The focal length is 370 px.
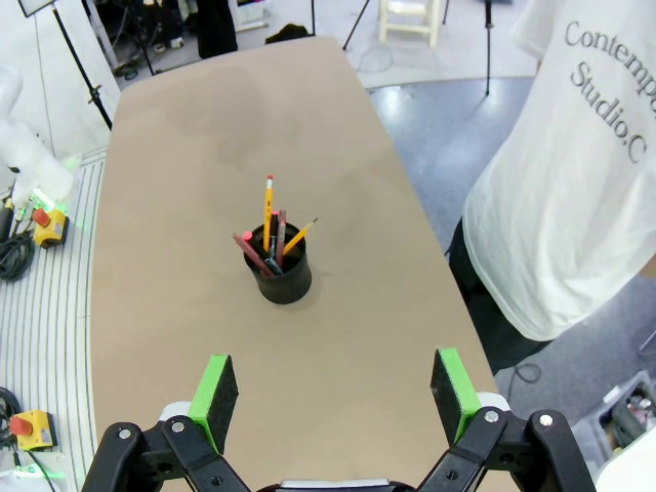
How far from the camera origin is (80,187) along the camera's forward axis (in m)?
0.861

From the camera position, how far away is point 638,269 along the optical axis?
0.396m

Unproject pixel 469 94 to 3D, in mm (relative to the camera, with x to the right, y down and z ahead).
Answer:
(934, -1062, 2178)

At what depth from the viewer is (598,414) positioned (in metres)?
1.056

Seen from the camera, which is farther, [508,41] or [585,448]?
[508,41]

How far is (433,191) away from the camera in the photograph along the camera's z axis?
1.805m

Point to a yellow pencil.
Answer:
(268, 207)

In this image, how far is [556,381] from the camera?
1.282 m

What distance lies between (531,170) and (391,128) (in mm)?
1661

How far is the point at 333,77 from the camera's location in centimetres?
80.2

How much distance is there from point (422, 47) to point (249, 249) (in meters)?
2.657

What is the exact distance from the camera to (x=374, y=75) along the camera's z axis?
7.484 feet

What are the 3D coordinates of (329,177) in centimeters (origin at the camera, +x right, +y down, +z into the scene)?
(0.2, -13.9, 65.5)

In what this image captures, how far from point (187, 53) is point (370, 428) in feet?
9.739

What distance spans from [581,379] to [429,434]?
1291mm

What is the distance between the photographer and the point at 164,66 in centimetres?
243.3

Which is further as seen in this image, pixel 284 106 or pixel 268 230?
pixel 284 106

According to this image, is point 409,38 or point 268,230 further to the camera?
point 409,38
